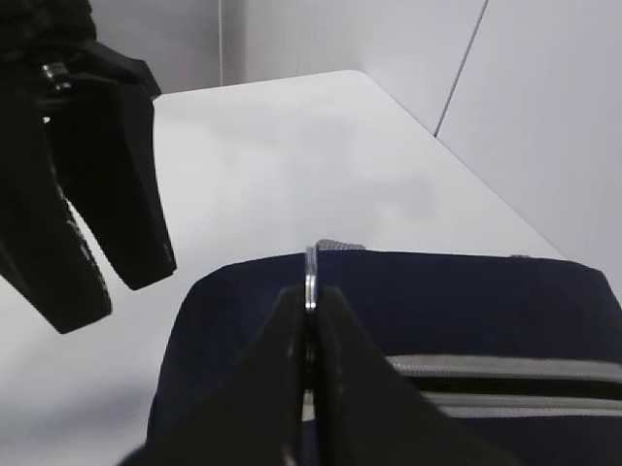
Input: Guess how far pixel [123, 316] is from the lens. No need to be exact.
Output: I'd estimate 0.42 metres.
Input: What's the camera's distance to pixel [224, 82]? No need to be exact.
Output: Looks like 1.34 metres.
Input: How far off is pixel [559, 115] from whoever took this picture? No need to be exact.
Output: Its depth is about 0.50 metres.
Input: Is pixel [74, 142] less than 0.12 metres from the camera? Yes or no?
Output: no
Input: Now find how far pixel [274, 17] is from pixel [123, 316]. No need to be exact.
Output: 0.76 metres or so.
